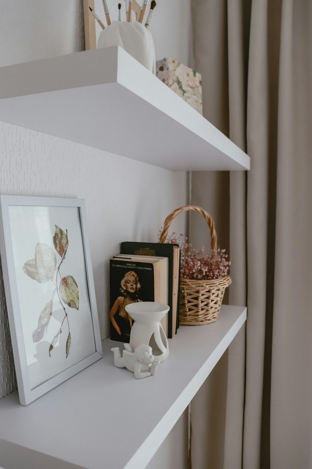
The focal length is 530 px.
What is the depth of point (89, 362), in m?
0.955
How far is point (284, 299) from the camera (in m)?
1.459
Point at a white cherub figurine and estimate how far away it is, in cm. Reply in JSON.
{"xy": [136, 360], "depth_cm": 91.9}
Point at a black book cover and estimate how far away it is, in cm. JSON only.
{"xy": [158, 253], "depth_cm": 111.7}
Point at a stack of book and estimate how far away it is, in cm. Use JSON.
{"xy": [144, 284], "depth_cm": 104.3}
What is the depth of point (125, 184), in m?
1.183
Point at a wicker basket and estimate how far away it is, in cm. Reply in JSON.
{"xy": [198, 290], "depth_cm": 117.9}
